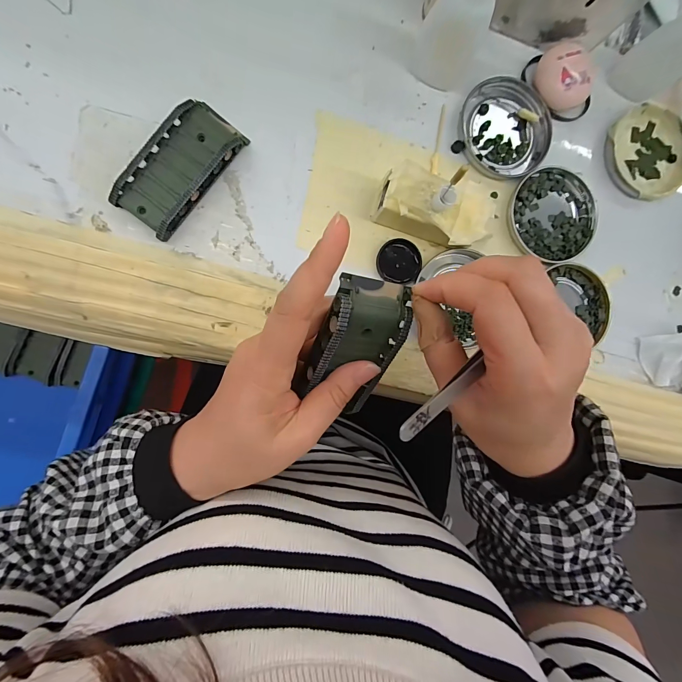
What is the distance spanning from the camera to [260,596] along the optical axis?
0.523ft

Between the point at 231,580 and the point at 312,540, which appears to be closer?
the point at 231,580

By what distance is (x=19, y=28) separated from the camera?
0.23 meters

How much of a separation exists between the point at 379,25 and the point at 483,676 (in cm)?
42.0

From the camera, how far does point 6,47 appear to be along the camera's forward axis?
0.23m

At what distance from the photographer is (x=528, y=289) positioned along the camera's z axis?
150 mm

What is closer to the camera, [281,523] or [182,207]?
[281,523]

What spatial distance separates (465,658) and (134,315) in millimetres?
273

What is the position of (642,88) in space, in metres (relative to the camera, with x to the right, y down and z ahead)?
(0.263, -0.221, 0.300)

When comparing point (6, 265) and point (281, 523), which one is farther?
point (6, 265)

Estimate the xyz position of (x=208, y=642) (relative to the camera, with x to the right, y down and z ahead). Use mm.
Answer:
(-54, 123, 140)

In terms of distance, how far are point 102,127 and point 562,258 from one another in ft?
1.21

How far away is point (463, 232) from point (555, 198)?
0.387 ft

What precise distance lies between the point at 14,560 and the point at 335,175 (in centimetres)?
33.6

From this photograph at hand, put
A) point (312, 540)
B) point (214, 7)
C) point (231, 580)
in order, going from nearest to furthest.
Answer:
1. point (231, 580)
2. point (312, 540)
3. point (214, 7)

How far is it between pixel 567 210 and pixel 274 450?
0.31 m

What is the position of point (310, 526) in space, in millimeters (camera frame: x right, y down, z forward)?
(-17, 104, 193)

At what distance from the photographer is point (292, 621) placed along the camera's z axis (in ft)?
0.51

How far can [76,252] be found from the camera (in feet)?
0.78

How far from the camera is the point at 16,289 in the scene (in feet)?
0.76

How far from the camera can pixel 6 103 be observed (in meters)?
0.23

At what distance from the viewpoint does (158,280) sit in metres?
0.24

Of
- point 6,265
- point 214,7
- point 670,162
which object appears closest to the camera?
point 6,265
